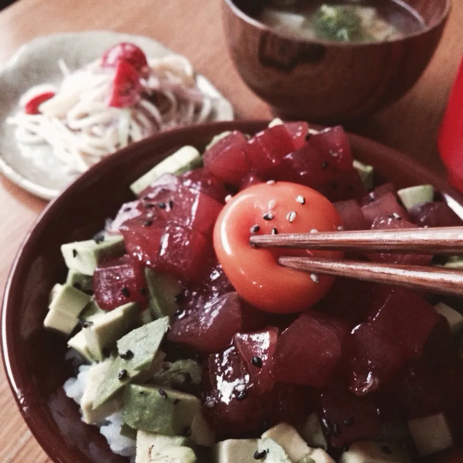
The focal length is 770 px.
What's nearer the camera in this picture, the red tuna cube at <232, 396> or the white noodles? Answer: The red tuna cube.
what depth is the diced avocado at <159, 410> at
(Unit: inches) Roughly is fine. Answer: Approx. 8 inches.
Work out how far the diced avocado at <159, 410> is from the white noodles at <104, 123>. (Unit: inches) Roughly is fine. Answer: Approx. 7 inches.
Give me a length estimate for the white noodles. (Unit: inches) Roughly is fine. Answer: Approx. 4 inches.
